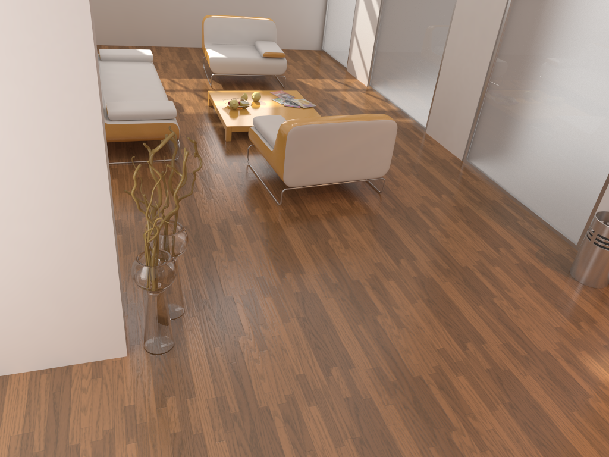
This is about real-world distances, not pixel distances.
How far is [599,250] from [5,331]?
3.37m

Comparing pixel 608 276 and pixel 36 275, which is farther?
pixel 608 276

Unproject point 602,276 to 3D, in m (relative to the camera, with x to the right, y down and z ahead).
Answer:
(1.94, 0.32, 3.43)

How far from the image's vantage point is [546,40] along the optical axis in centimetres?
399

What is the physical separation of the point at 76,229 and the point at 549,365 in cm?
245

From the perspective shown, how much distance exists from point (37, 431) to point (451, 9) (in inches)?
190

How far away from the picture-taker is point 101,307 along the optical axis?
2.38m

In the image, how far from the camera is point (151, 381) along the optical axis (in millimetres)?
2466

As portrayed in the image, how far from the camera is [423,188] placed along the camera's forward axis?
176 inches

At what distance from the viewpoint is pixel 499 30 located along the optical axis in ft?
14.6

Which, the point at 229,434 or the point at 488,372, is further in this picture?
the point at 488,372

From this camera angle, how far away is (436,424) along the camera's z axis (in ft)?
7.95

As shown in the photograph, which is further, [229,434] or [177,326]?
[177,326]

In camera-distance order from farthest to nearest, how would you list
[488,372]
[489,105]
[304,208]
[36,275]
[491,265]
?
[489,105] > [304,208] > [491,265] > [488,372] > [36,275]

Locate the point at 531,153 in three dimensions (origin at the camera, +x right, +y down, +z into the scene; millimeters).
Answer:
(1821, -599, 4234)

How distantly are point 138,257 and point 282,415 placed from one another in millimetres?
961

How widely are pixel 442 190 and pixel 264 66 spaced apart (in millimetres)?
2841

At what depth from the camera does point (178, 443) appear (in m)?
2.21

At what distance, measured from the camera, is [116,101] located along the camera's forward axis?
4.49 meters

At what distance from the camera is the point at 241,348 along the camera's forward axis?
106 inches

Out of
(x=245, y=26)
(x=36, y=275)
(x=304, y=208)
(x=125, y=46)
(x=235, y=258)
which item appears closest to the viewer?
(x=36, y=275)

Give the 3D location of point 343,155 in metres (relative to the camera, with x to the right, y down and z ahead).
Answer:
(0.29, -0.54, 3.92)

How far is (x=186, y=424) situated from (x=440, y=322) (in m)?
1.53
